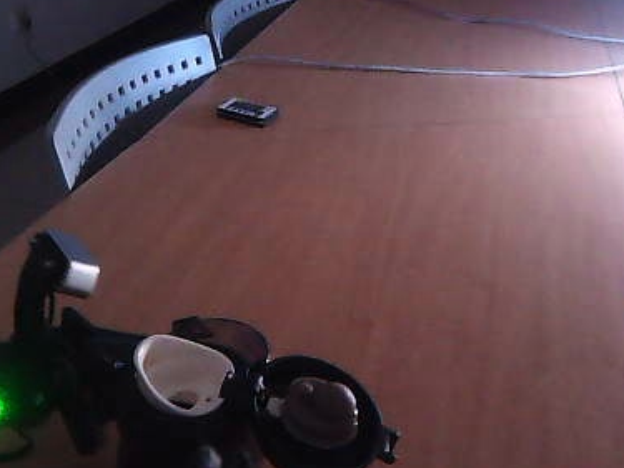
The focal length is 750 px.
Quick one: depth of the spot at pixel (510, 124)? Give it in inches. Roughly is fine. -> roughly 46 in
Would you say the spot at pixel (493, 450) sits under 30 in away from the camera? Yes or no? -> yes
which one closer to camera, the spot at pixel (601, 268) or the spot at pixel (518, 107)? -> the spot at pixel (601, 268)
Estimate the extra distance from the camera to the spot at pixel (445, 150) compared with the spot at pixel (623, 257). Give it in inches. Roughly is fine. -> roughly 9 in
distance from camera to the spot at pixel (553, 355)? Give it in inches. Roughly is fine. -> roughly 27 in
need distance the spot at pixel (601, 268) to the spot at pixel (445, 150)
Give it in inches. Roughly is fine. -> roughly 13 in
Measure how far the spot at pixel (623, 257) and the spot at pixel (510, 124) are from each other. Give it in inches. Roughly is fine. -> roughly 15 in
